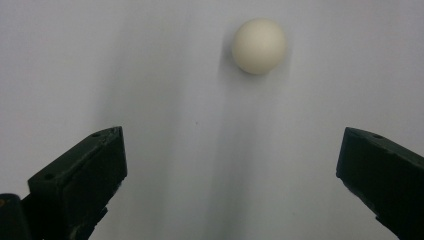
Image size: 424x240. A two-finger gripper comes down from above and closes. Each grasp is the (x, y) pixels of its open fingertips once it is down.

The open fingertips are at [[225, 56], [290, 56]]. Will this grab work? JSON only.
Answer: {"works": true}

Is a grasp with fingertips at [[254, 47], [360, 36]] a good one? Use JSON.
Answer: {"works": false, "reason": "finger_hits_object"}

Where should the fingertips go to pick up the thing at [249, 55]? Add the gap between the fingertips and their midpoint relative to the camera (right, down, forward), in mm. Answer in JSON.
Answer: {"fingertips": [[220, 52], [295, 60]], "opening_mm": 62, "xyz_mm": [37, -53, 180]}

